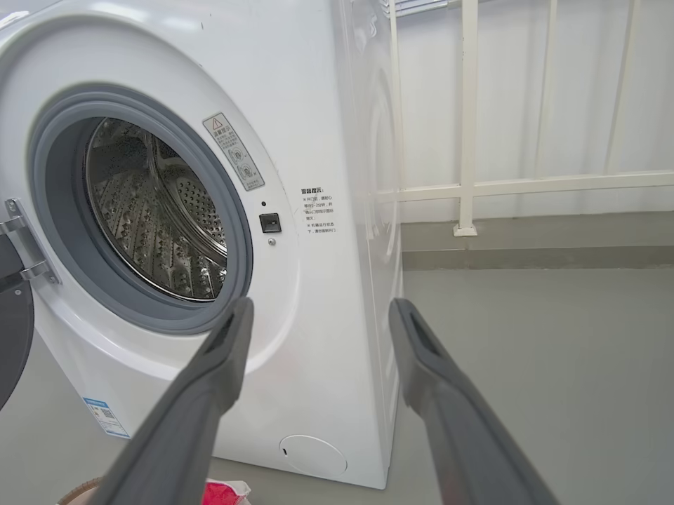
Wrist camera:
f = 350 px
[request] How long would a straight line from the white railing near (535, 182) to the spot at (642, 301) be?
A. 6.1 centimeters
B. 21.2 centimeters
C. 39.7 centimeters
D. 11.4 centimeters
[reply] C
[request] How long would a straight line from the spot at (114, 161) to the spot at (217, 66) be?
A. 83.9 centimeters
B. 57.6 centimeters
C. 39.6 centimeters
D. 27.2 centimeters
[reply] C
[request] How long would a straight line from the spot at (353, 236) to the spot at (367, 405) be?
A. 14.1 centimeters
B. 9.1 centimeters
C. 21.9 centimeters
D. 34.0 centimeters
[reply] C
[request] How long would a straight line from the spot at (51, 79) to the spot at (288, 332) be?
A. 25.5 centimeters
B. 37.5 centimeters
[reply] B
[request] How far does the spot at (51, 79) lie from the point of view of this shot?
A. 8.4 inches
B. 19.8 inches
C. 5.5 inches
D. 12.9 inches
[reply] D
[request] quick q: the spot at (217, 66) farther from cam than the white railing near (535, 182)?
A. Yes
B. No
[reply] B
